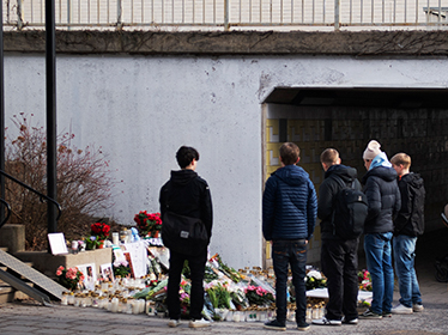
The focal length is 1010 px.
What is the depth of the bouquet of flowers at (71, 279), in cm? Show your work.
Endpoints: (55, 277), (83, 277)
Physical span ≈ 32.1 cm
Span in pixels = 83 - 55 = 28 px
Depth = focal length * physical span / span in pixels = 1010 * 32.1 / 28 = 1157.9 cm
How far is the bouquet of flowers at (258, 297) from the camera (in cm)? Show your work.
Endpoints: (245, 296), (274, 296)
Physical span ≈ 31.3 cm
Span in pixels = 274 - 245 = 29 px
Depth = focal length * physical span / span in pixels = 1010 * 31.3 / 29 = 1090.1 cm
